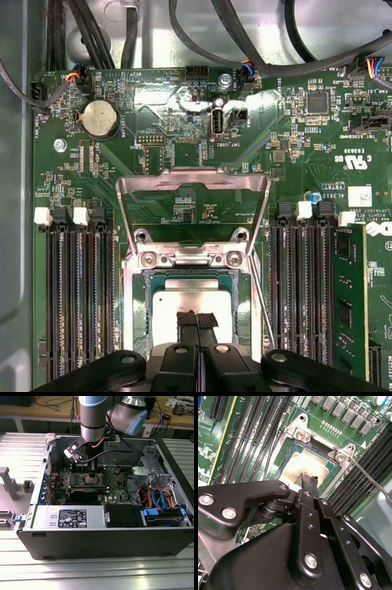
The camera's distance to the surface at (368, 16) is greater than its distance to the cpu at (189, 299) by 3.3 cm.
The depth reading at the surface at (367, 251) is 18.4 cm.
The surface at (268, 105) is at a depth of 18.6 cm.
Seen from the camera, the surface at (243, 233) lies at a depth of 18.1 cm.
